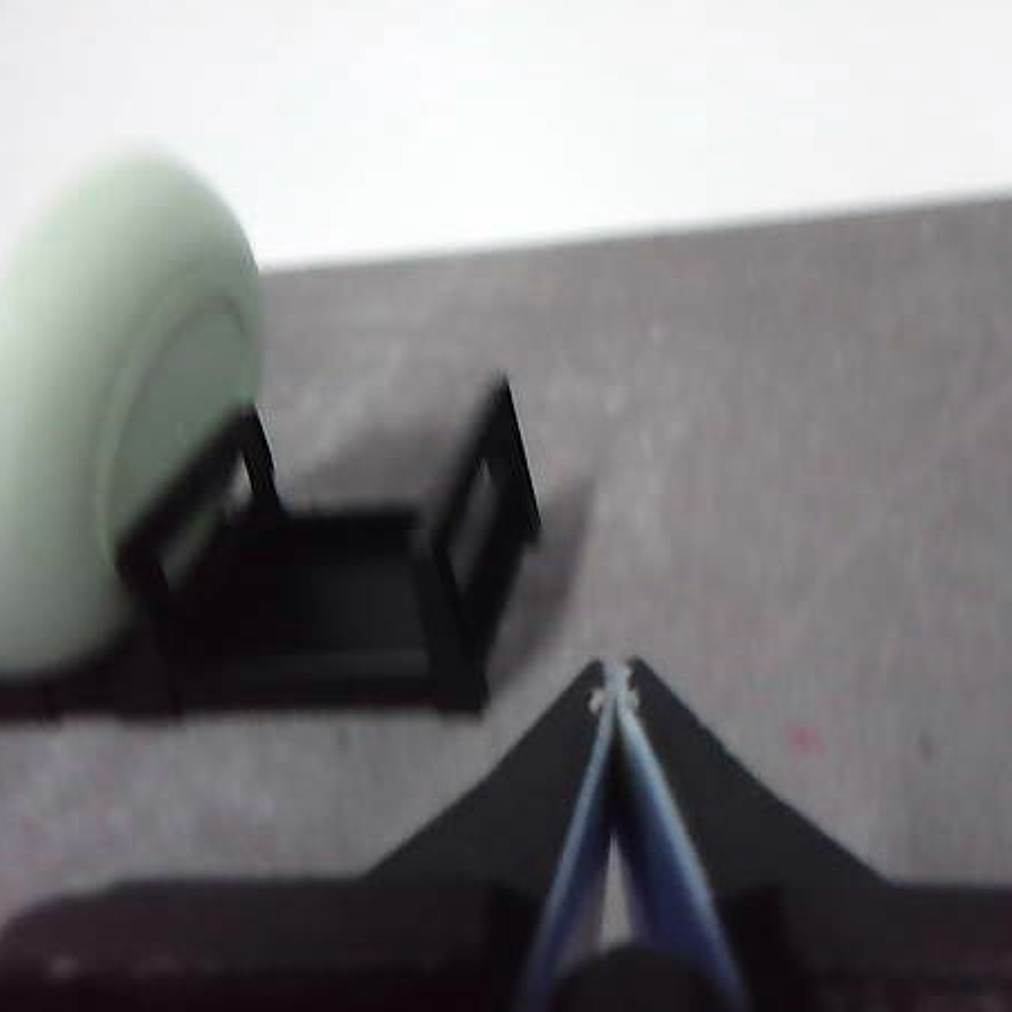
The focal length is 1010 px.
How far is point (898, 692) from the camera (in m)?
0.339
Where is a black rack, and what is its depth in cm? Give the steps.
Location: (357, 606)
Endpoints: (206, 444), (211, 709)
Size in pixels = sqrt((211 - 206)^2 + (709 - 444)^2) = 265 px
Physical size ≈ 10.2 cm
Depth = focal length * physical size / size in pixels = 1010 * 10.2 / 265 = 38.9 cm
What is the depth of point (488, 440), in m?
0.386
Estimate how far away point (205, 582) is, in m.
0.403
